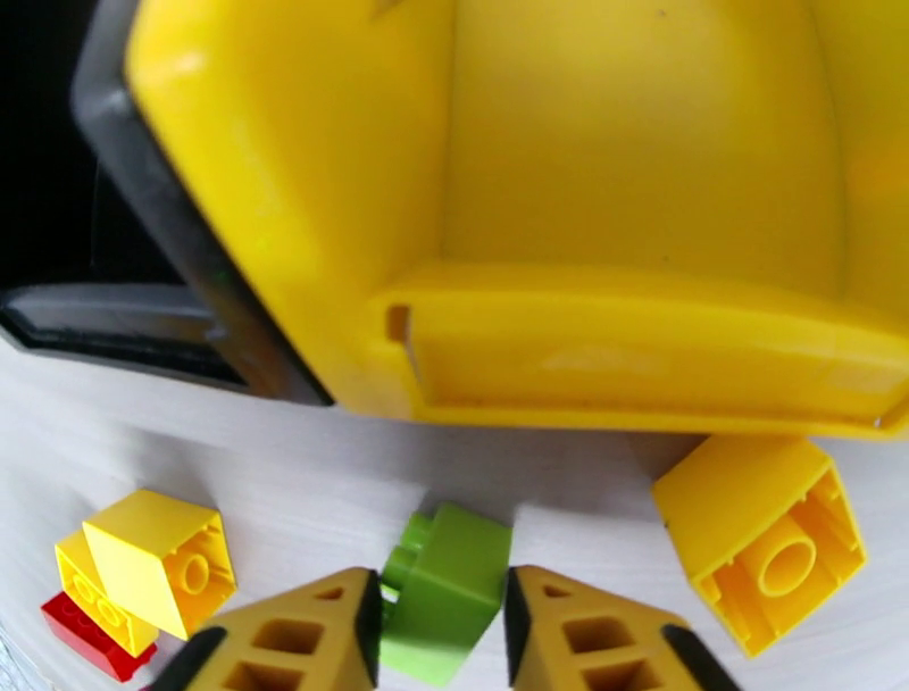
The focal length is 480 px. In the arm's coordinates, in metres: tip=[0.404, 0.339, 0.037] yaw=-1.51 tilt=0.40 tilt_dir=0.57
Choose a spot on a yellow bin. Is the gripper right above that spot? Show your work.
Yellow bin: at (503, 211)
Spot straight below the gripper: (463, 587)
Offset right in the picture ≈ 0.006 m
Offset up in the picture ≈ 0.075 m
Picture right, in the arm's axes = (cos(yaw), sin(yaw)) = (cos(-1.51), sin(-1.51)) = (0.061, -0.998)
Picture up, in the arm's axes = (-sin(yaw), cos(yaw)) = (0.998, 0.061)
Move = offset right × picture right + offset up × picture up = 0.006 × (0.061, -0.998) + 0.075 × (0.998, 0.061) = (0.075, -0.001) m
Goal = tip + move = (0.404, 0.339) + (0.075, -0.001) = (0.479, 0.338) m
Distance to move = √(0.075² + (-0.001)²) = 0.075 m
Lined up (within 0.02 m)? 0.075 ≥ 0.02, so no
